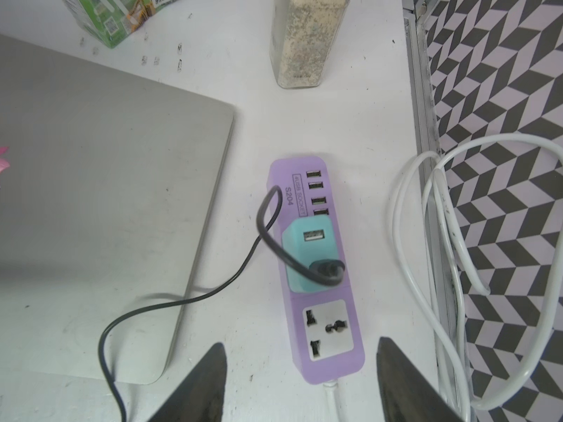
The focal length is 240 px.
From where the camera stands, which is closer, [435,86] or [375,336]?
[375,336]

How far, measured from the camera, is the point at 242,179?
0.744 feet

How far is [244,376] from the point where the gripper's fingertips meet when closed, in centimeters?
10.9

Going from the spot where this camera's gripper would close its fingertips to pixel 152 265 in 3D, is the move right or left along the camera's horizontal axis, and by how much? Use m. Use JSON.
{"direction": "left", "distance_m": 0.104}

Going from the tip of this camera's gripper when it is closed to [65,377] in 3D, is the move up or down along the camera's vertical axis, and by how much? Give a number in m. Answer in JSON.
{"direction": "down", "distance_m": 0.051}

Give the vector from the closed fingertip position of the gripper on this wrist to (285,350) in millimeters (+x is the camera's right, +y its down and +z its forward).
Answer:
(-2, 52, 96)

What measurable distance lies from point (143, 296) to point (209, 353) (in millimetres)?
121

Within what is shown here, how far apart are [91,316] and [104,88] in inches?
7.12

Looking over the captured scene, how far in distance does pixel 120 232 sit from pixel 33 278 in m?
0.058

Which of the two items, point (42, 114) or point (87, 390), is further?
point (42, 114)

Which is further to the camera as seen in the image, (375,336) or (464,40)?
(464,40)

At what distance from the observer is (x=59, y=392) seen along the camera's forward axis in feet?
0.508

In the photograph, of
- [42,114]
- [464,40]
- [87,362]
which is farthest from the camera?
[464,40]

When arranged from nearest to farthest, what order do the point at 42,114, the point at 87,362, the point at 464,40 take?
the point at 87,362
the point at 42,114
the point at 464,40

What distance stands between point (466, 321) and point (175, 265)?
0.306 m

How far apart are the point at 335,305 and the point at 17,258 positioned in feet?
0.739

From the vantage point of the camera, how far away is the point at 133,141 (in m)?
0.206

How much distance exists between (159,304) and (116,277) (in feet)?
0.121

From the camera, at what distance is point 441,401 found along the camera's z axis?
0.061 meters

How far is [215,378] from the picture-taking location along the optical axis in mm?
80

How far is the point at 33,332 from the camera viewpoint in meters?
0.156

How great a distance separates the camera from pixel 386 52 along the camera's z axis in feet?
1.071

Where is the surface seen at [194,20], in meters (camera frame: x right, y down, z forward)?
(-0.095, -0.195, 0.266)

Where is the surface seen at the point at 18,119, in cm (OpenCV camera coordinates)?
(-21.0, -6.8, 19.3)

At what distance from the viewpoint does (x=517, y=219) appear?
23.1 cm

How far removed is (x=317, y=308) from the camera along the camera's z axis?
0.543 ft

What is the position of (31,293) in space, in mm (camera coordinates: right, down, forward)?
(-170, 53, 160)
